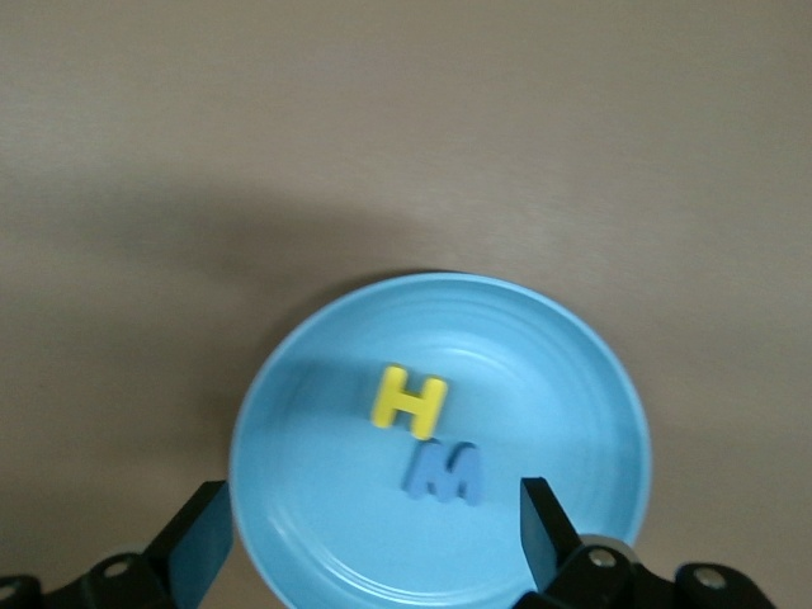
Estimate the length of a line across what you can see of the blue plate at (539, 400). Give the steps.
Real size ≈ 19.1 cm
Edges: (234, 440), (648, 440)
Size in the image = 648 - 234 = 414 px
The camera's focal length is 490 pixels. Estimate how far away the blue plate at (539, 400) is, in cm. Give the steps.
Depth = focal length × real size / size in the image = 490 × 19.1 / 414 = 22.6 cm
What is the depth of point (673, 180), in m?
0.24
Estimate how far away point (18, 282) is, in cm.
23.4
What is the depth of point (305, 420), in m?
0.24
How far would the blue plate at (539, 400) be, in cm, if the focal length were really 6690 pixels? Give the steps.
Depth = focal length × real size / size in the image = 6690 × 19.1 / 414 = 308.6 cm
